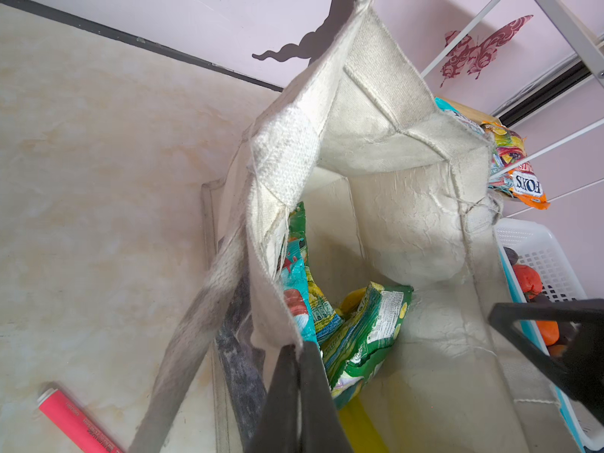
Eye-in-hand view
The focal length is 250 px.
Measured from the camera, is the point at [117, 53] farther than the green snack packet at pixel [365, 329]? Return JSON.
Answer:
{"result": true}
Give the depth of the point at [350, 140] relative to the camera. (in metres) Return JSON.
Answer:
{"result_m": 0.211}
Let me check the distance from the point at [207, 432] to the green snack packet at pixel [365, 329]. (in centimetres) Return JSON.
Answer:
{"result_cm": 20.2}
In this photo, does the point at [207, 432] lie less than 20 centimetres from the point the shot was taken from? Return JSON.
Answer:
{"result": false}
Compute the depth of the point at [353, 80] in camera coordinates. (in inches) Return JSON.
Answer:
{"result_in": 6.1}
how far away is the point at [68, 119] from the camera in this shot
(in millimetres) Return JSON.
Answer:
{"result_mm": 316}
